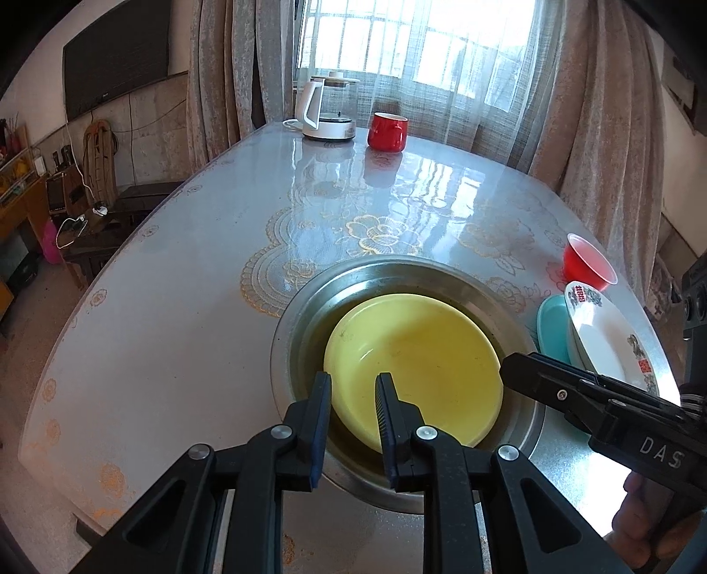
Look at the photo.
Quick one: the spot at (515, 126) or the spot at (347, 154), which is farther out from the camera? The spot at (515, 126)
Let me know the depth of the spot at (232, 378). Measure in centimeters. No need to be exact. Roughly 18cm
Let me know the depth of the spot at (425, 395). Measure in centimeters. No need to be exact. Roughly 17cm
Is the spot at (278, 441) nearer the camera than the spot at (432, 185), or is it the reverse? The spot at (278, 441)
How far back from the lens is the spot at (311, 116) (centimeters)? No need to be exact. Roughly 50cm
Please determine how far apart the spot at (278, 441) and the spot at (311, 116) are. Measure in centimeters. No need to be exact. Roughly 64cm
